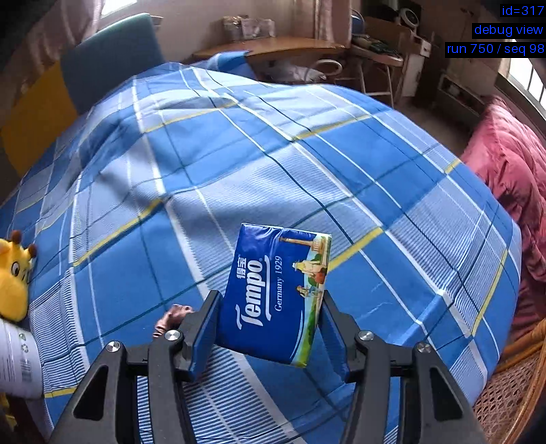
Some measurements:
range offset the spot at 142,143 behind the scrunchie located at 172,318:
11.1 cm
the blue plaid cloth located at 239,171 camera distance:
23.1 cm
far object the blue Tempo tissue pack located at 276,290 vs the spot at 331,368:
the spot at 331,368
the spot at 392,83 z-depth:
110.7 cm
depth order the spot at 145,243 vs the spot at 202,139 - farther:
the spot at 202,139
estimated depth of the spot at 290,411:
11.5 cm
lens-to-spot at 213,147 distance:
25.9 cm
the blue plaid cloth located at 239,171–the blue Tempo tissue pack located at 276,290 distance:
17.0 cm
